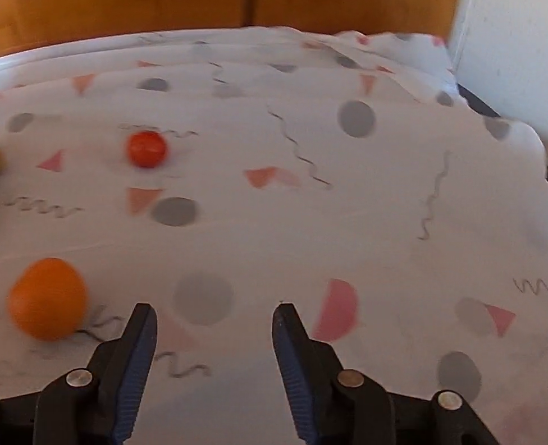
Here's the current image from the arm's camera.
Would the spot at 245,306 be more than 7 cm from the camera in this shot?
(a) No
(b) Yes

(b)

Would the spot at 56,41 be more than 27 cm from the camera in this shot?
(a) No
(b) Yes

(b)

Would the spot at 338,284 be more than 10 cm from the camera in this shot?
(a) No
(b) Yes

(b)

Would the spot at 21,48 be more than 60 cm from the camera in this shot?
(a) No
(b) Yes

(a)

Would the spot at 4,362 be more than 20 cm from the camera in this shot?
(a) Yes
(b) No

(b)

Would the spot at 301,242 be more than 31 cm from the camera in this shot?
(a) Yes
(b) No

(b)

